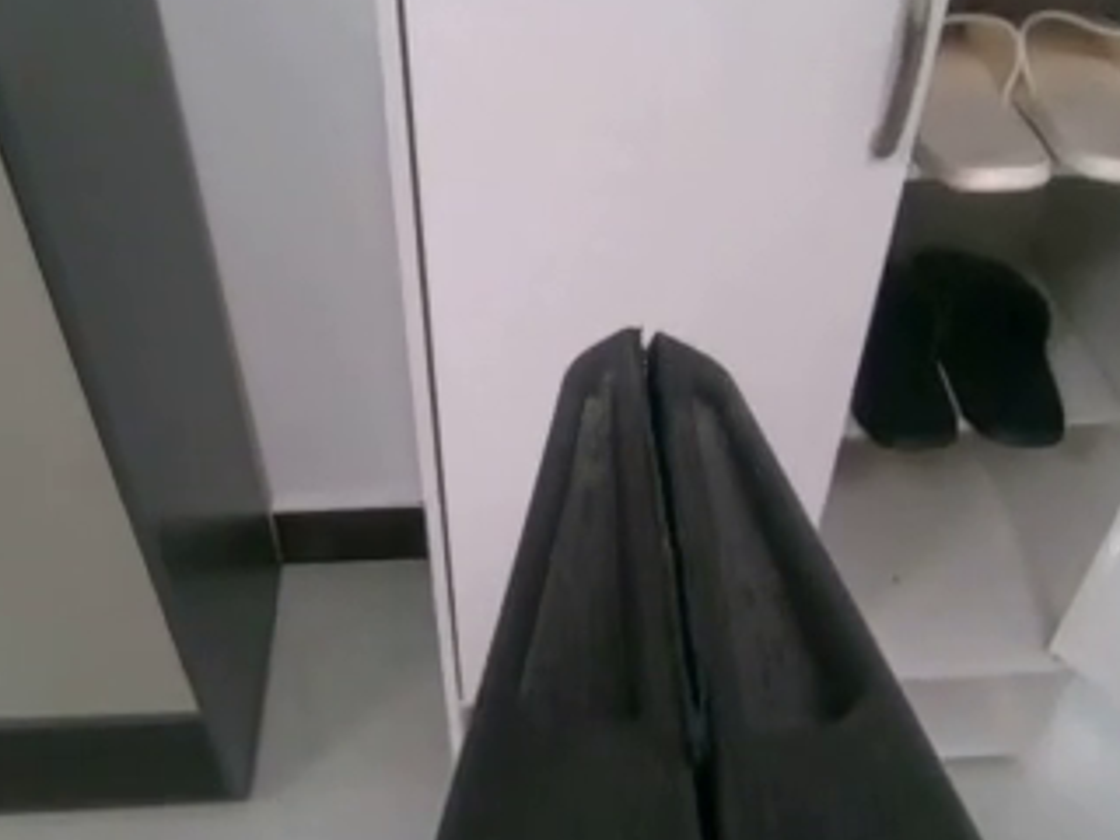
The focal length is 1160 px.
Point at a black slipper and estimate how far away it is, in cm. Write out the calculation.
Pixel: (995, 320)
Edge pixels: (943, 363), (1049, 327)
Span in the image = √((1049 - 943)² + (363 - 327)²) = 112 px
Actual span ≈ 8.7 cm
Depth = focal length × actual span / span in the image = 1160 × 8.7 / 112 = 90.1 cm
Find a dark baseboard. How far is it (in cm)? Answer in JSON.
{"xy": [351, 533], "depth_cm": 116.8}
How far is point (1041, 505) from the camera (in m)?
0.956
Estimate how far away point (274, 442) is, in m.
1.088
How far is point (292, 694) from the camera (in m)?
1.080
